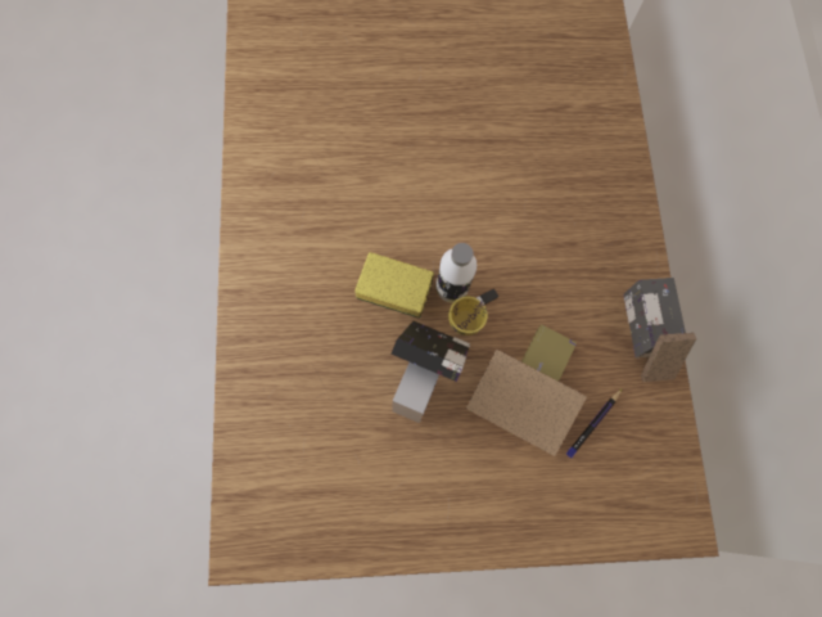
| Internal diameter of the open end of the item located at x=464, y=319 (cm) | 5 |
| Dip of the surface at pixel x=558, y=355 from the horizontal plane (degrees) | 0 |
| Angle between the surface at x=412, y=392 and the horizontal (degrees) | 0 |
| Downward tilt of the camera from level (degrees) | 73 |
